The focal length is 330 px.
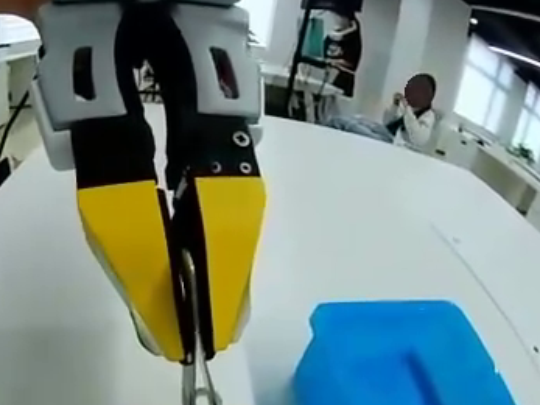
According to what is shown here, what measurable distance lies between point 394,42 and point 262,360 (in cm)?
486.9

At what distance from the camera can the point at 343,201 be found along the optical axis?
42.8 centimetres

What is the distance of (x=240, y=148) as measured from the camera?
0.096 m

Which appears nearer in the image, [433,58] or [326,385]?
[326,385]

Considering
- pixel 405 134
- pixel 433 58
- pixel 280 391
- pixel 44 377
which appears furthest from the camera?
pixel 433 58

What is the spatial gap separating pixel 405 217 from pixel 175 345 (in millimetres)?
434

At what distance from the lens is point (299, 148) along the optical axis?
593 millimetres

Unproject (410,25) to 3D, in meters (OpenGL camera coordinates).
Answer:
(1.961, 2.424, -3.696)

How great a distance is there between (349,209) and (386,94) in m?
4.452

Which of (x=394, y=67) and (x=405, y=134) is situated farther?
(x=394, y=67)

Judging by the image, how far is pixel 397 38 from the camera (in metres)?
3.951

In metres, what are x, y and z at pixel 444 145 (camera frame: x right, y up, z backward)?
(1.921, 0.690, -3.231)

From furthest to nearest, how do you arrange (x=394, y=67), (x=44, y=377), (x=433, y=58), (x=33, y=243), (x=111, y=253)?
(x=394, y=67), (x=433, y=58), (x=33, y=243), (x=44, y=377), (x=111, y=253)

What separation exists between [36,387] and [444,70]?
4849 mm

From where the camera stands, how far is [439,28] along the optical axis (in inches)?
136.35

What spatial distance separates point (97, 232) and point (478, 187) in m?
1.026

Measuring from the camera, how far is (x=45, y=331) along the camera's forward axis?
6.02 inches

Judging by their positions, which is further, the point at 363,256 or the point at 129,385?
the point at 363,256

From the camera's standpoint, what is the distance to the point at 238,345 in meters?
0.189

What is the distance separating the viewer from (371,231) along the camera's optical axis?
14.78 inches

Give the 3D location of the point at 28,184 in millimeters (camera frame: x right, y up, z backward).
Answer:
(-263, 32, -295)

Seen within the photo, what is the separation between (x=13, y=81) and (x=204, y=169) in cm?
428.7

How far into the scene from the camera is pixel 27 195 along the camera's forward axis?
274 millimetres
